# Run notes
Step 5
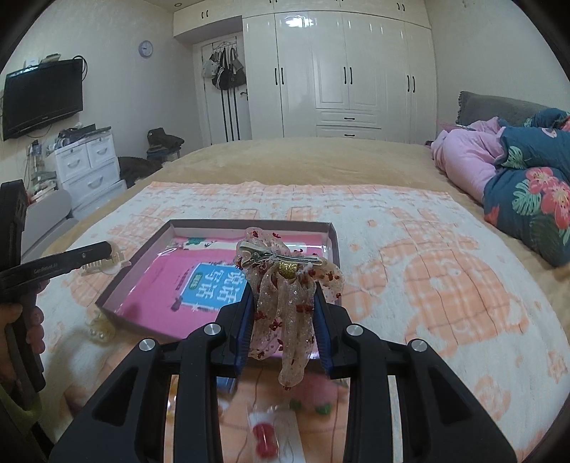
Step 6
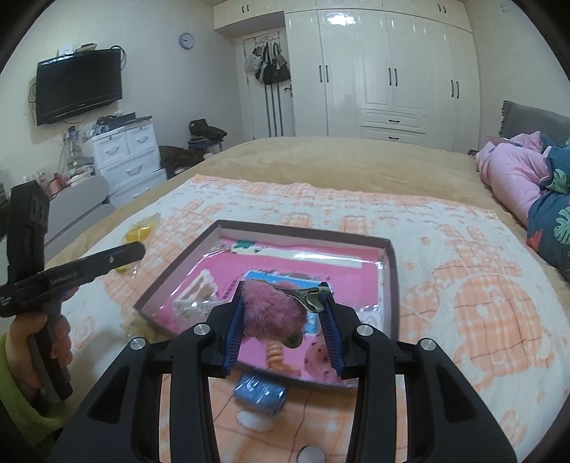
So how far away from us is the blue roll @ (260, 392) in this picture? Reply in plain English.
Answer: Roughly 6.1 inches from the viewpoint.
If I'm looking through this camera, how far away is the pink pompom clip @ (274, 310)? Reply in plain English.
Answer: I'd estimate 3.8 inches.
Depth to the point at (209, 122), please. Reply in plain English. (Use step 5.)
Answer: It's 116.6 inches away.
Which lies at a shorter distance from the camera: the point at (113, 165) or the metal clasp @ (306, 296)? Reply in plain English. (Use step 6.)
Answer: The metal clasp @ (306, 296) is closer.
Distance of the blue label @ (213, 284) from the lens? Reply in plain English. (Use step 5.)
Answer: The depth is 11.2 inches.
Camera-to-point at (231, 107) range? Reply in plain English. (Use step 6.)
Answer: Somewhere near 108.5 inches.
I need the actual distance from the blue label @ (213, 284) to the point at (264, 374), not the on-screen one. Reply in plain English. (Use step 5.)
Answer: It's about 5.7 inches.
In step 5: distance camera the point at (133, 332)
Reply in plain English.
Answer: Close to 8.0 inches.
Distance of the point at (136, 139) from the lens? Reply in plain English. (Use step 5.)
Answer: I'd estimate 69.6 inches.
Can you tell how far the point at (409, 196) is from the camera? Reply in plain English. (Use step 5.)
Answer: About 20.3 inches.
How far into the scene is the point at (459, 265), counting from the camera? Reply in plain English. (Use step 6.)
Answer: Close to 10.8 inches.
